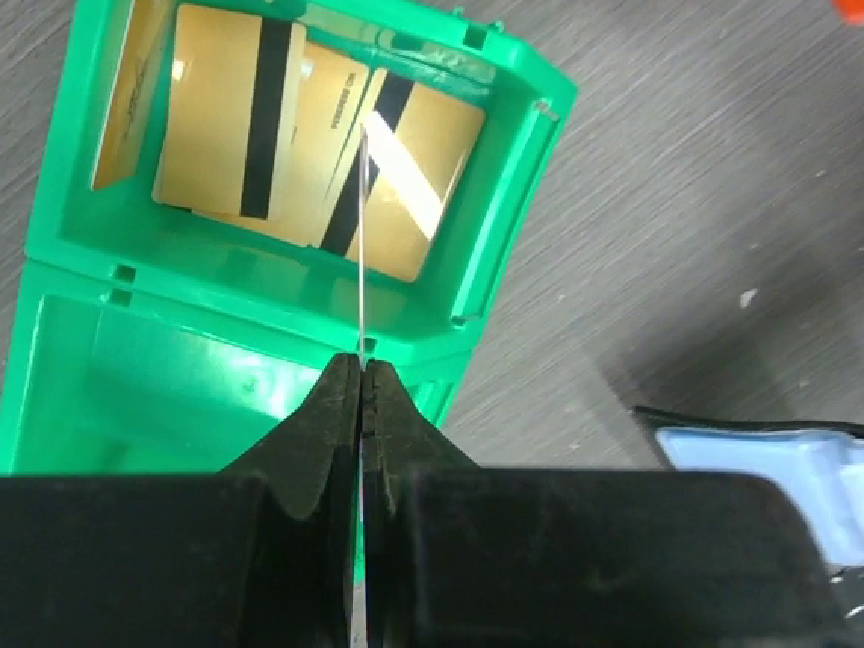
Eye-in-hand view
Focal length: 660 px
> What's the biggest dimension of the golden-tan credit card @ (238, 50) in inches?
3.4 inches.
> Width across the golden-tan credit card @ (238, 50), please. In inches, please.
2.1 inches.
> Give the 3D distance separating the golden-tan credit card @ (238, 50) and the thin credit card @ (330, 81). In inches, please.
1.6 inches.
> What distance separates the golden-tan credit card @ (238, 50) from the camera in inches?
10.9 inches.
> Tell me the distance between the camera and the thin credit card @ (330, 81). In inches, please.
11.2 inches.
